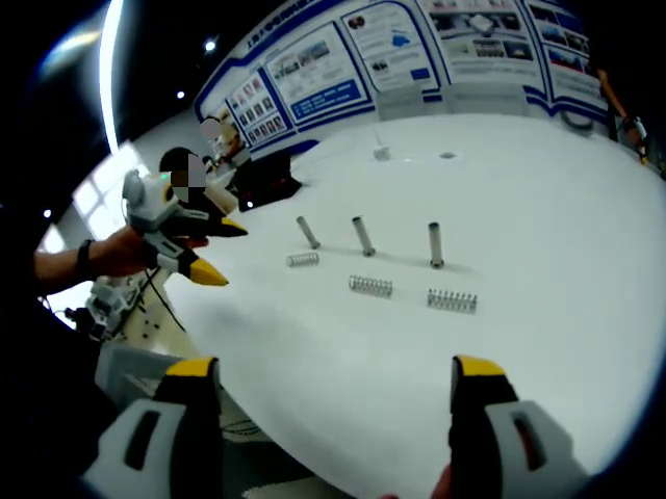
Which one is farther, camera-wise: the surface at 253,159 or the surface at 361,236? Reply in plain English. The more distant is the surface at 253,159.
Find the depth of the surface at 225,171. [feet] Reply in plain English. It's 6.8 feet away.
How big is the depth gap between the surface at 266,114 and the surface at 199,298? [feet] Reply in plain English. 7.1 feet farther.
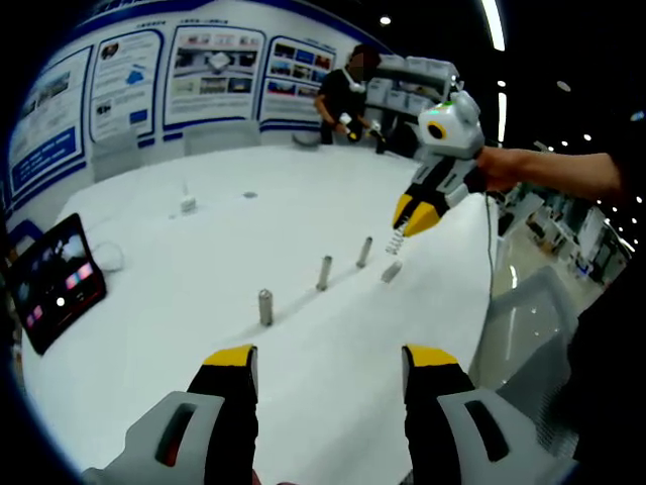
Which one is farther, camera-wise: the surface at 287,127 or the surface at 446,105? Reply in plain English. The more distant is the surface at 287,127.
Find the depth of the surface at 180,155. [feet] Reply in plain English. It's 5.0 feet away.
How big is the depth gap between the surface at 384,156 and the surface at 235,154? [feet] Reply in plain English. 2.0 feet farther.
